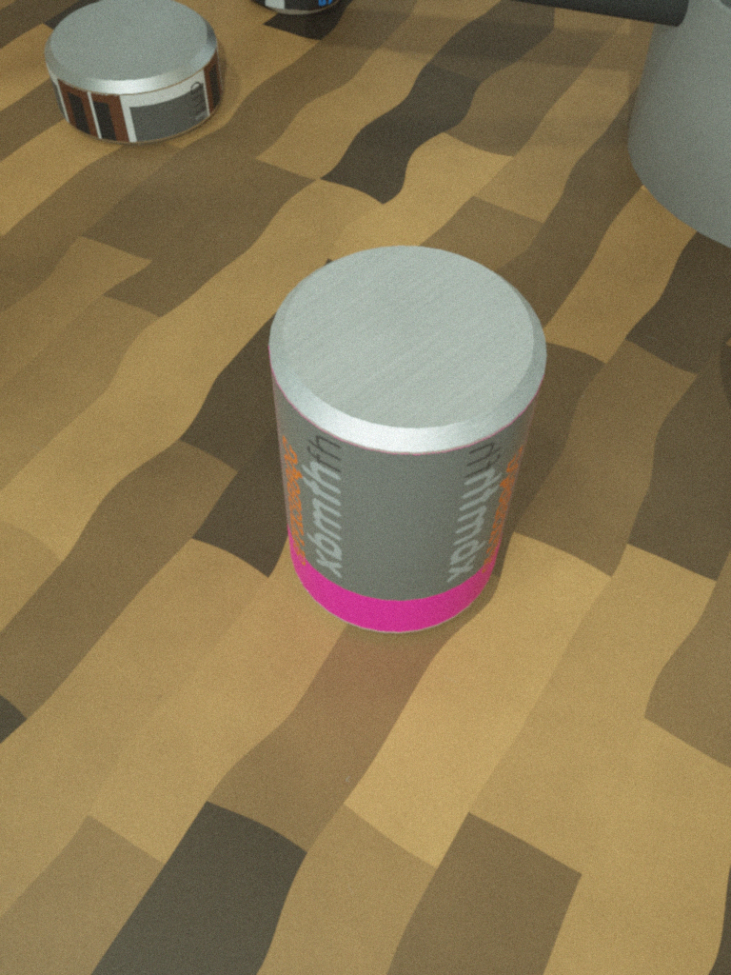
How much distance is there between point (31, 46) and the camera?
513 millimetres

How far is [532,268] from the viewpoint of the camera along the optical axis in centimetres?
41.6

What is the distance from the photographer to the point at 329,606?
308mm

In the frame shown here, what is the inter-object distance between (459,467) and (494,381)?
0.078 ft

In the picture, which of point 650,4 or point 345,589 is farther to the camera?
point 650,4

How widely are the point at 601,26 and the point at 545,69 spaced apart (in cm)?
5.9

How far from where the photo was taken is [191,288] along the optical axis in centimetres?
40.6

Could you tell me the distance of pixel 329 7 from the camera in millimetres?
540

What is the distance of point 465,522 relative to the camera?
10.21 inches

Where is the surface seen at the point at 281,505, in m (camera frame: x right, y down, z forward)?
(-0.031, 0.007, 0.342)

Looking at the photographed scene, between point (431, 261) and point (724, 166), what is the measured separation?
0.214 m

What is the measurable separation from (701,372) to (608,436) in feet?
0.182

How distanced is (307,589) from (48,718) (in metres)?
0.093

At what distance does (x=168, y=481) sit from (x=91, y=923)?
0.153 metres

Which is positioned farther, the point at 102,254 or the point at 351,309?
the point at 102,254

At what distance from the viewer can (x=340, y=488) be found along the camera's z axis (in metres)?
0.246

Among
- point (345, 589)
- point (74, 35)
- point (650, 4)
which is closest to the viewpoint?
point (345, 589)

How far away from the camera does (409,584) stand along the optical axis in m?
0.280

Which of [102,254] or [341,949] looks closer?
[341,949]

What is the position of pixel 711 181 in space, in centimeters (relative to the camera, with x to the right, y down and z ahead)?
(15.5, -13.7, 41.0)

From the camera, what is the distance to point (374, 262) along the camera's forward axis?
10.10 inches

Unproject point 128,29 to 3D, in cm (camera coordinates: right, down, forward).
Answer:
(-11.9, -23.0, 46.0)

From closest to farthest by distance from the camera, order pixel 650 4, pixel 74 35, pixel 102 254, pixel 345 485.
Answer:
pixel 345 485 < pixel 650 4 < pixel 102 254 < pixel 74 35
